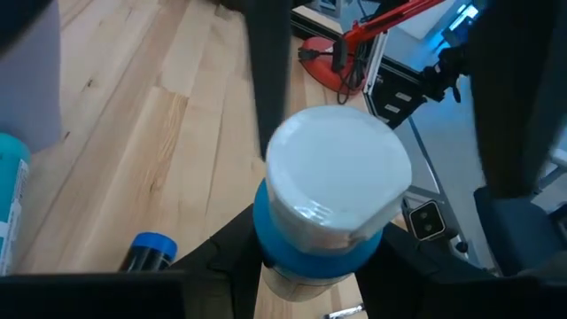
- Length of the straight line joining the surface at column 503, row 204 and the surface at column 139, row 19? Reply in plain English.
- Just about 148.6cm.
- What's the distance from my viewpoint to the surface at column 503, row 204? Reply in plain English.
- That's 124.5cm.
- camera to the surface at column 415, row 48 distance pls
Reply in plain English.
- The surface at column 415, row 48 sits about 386.9cm away.
- i need the depth for the surface at column 252, row 175
Reply in plain English.
- Roughly 33.3cm from the viewpoint.
